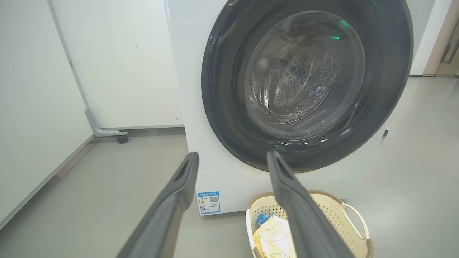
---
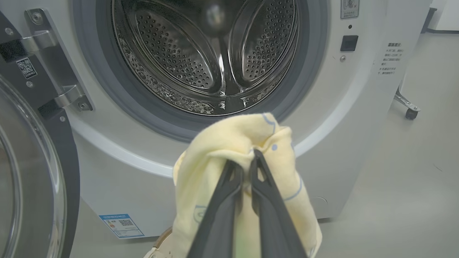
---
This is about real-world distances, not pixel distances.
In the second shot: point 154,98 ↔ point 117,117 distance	6.6 centimetres.
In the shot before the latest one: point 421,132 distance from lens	117.1 centimetres.
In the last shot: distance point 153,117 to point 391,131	96.8 centimetres.
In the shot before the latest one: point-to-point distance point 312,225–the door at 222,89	35.5 centimetres.
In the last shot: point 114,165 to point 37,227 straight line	17.5 centimetres.
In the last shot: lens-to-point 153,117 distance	34.1 centimetres.
